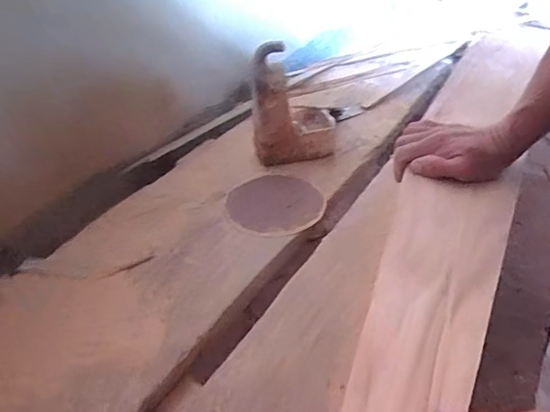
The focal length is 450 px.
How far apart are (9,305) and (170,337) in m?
0.231

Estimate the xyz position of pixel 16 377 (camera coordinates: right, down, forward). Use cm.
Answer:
(-29.7, 19.7, 51.2)

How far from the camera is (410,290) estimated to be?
0.408 m

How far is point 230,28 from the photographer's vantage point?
1063 mm

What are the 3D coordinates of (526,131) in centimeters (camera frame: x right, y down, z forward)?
(27.6, -8.1, 49.1)

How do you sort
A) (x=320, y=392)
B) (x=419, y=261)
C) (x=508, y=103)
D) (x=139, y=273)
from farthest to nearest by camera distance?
(x=508, y=103) > (x=139, y=273) > (x=320, y=392) > (x=419, y=261)

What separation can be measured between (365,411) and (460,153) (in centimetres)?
32.5

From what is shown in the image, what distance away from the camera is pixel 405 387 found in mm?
337

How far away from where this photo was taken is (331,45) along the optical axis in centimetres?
139.3

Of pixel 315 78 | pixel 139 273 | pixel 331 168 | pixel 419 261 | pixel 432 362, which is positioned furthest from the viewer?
pixel 315 78

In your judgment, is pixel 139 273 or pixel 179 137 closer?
pixel 139 273

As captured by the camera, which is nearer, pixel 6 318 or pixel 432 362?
pixel 432 362

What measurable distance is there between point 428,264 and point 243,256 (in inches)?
12.09

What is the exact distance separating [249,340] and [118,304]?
190 mm

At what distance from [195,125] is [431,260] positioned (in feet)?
2.296

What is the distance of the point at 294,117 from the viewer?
0.867 m

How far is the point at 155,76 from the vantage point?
87.6cm

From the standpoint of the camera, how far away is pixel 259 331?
0.564 m

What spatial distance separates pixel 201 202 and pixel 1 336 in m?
0.346

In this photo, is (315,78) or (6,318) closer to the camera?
(6,318)

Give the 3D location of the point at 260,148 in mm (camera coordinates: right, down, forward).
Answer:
(-27, -105, 818)

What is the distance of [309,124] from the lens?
0.907 meters

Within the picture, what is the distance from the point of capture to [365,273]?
621mm
